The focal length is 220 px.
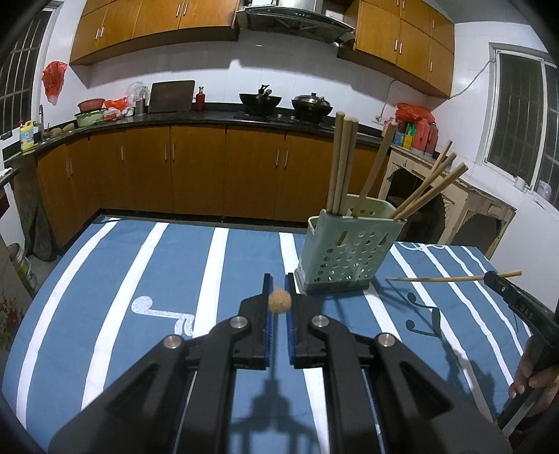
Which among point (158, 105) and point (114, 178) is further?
point (158, 105)

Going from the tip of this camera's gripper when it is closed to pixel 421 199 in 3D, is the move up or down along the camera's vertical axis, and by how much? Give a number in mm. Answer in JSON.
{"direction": "up", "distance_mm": 71}

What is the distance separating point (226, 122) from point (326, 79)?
1.045m

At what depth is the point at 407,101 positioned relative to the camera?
5.332 ft

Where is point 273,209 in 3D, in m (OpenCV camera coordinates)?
(-0.040, -0.134, 1.559)

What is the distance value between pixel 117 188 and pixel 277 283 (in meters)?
1.630

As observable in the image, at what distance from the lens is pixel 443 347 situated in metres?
0.231

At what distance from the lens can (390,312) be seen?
29.6cm

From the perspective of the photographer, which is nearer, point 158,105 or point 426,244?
point 426,244

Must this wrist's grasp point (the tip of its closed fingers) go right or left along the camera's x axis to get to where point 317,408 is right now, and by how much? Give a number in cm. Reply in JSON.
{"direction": "right", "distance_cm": 4.2}

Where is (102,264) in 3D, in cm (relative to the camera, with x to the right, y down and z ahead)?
(-30.3, 6.3, 27.3)

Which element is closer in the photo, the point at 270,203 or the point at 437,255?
the point at 437,255

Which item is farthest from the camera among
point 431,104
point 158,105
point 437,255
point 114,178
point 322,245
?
point 431,104

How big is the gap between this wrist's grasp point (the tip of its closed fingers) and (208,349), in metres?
0.072

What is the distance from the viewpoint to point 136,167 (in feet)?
4.061

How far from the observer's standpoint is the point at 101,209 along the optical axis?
1.372m

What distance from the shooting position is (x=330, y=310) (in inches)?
11.46

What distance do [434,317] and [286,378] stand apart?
0.938 feet

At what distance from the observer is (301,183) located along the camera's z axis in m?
1.461

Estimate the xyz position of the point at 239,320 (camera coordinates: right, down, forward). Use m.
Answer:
(-0.016, 0.037, 0.080)

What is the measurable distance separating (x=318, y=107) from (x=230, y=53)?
91.8 cm

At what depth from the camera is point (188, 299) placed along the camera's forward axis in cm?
26.9

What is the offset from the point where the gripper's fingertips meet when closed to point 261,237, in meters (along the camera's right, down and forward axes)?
(-0.034, -0.016, 0.290)

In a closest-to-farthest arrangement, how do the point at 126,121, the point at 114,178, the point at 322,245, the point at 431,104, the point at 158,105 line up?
1. the point at 322,245
2. the point at 126,121
3. the point at 114,178
4. the point at 158,105
5. the point at 431,104

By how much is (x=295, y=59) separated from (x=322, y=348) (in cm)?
200.0

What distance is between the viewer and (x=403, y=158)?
1179mm

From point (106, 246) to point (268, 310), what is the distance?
1.274 ft
